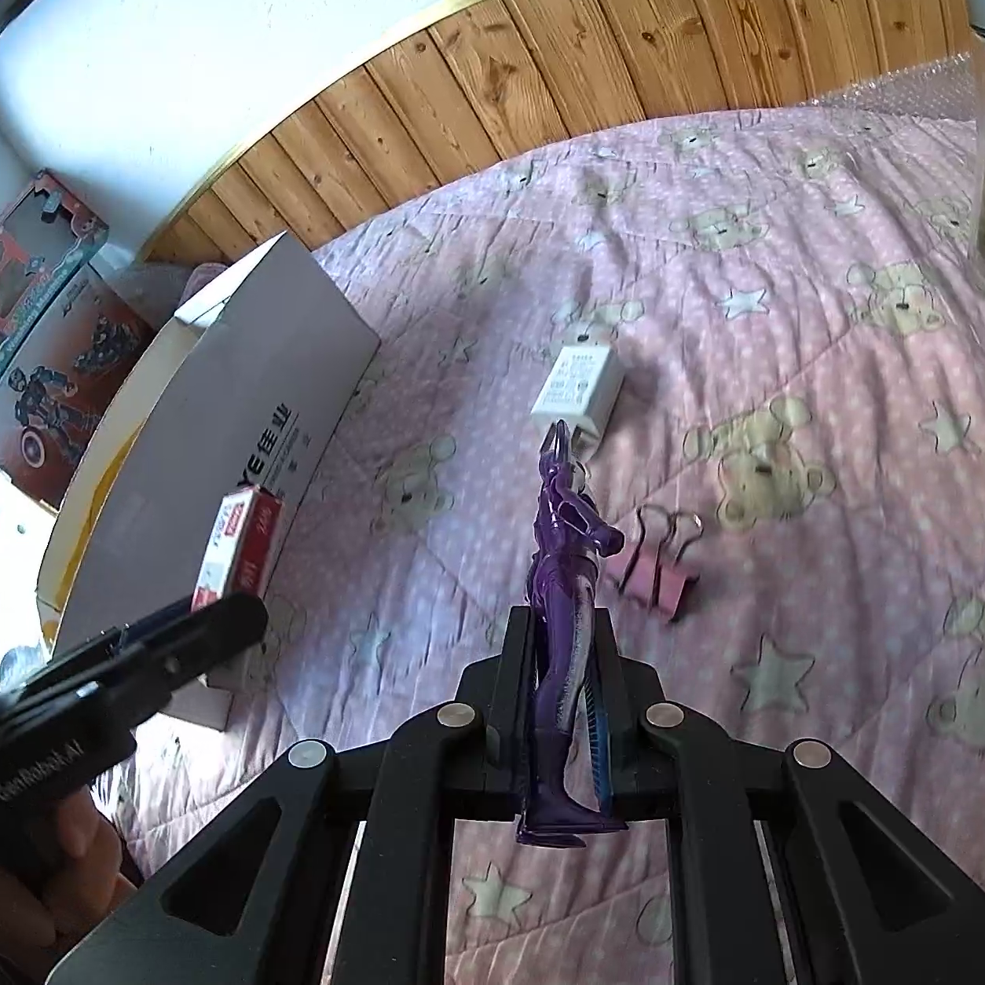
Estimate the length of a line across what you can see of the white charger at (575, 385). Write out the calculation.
Real span ≈ 3.4 cm
Edge pixels: (548, 374), (615, 402)
Span in pixels = √((615 − 548)² + (402 − 374)²) = 73 px
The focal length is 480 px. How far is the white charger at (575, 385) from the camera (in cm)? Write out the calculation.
Distance from the camera = focal length × real span ÷ span in pixels = 480 × 3.4 ÷ 73 = 22.4 cm
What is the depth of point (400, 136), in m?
0.451
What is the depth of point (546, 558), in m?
0.119
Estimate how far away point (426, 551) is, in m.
0.223
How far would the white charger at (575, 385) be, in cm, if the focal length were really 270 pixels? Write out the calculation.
Distance from the camera = focal length × real span ÷ span in pixels = 270 × 3.4 ÷ 73 = 12.6 cm
